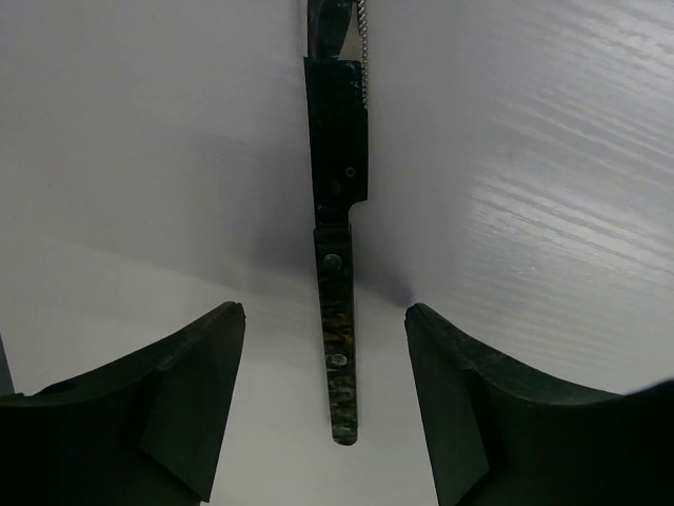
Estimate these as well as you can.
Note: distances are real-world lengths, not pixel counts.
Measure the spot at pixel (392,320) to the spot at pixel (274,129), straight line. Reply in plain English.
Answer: The 3D distance between the spot at pixel (392,320) and the spot at pixel (274,129) comes to 0.080 m.
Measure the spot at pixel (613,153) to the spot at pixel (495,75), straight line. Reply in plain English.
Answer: The 3D distance between the spot at pixel (613,153) and the spot at pixel (495,75) comes to 0.040 m.
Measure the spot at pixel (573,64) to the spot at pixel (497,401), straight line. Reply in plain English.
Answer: The 3D distance between the spot at pixel (573,64) and the spot at pixel (497,401) comes to 0.086 m.
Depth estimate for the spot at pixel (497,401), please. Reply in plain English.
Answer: The range from the camera to the spot at pixel (497,401) is 0.064 m.
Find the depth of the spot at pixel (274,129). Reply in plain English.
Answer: The distance from the camera to the spot at pixel (274,129) comes out to 0.119 m.
